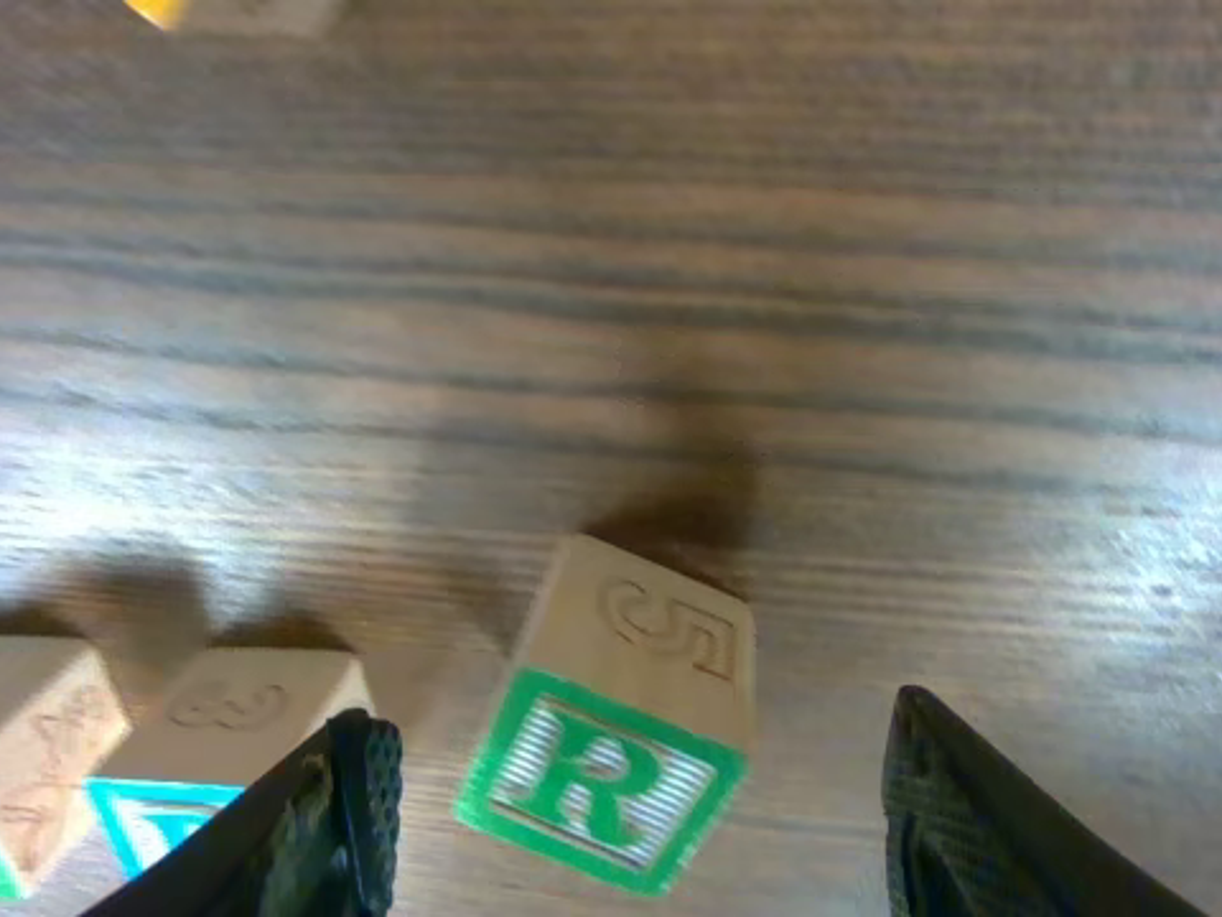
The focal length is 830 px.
What's the camera depth reading for the green block at (596, 788)? In centimeters, please.
Answer: About 10.4 centimeters from the camera.
I'd like to know the width of the green block at (596, 788). In centimeters, please.
Answer: 3.0 centimeters wide.
